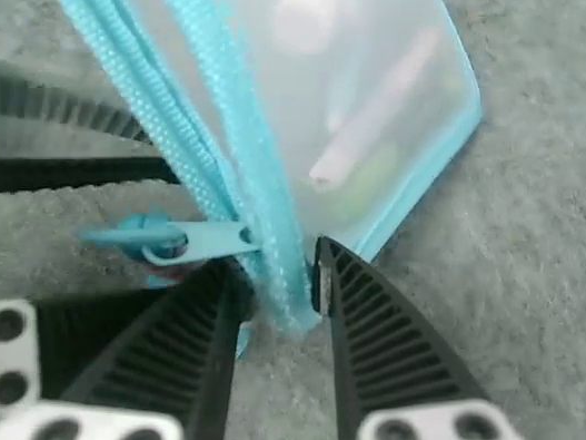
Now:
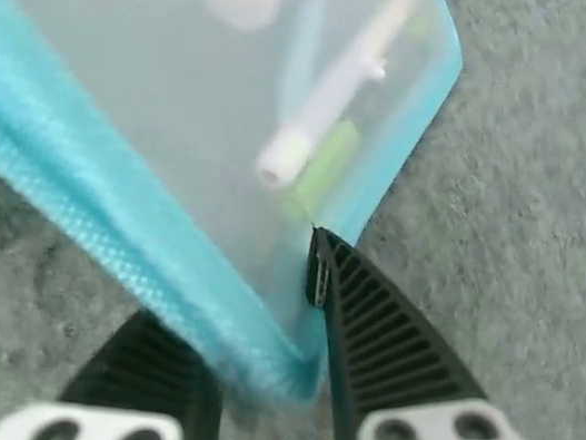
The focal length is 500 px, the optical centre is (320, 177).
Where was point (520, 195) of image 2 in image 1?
out of view
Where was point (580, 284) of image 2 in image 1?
out of view
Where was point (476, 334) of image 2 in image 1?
out of view
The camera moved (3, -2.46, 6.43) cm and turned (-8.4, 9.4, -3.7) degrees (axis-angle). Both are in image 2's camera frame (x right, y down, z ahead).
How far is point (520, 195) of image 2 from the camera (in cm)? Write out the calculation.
In image 1: out of view, so can't triangulate
Depth ≈ 23.8 cm
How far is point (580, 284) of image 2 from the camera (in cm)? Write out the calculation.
In image 1: out of view, so can't triangulate
Depth ≈ 24.5 cm
